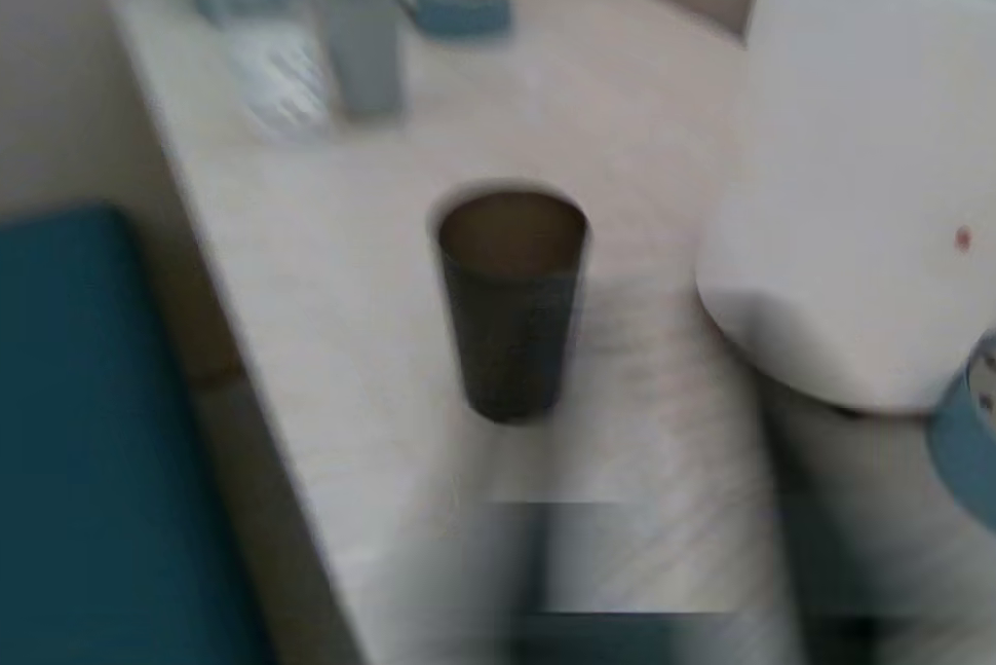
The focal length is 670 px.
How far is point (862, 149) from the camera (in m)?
0.303
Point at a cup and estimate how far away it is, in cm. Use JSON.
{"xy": [511, 301], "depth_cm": 30.9}
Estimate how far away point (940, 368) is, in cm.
36.5
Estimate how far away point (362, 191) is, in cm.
54.9
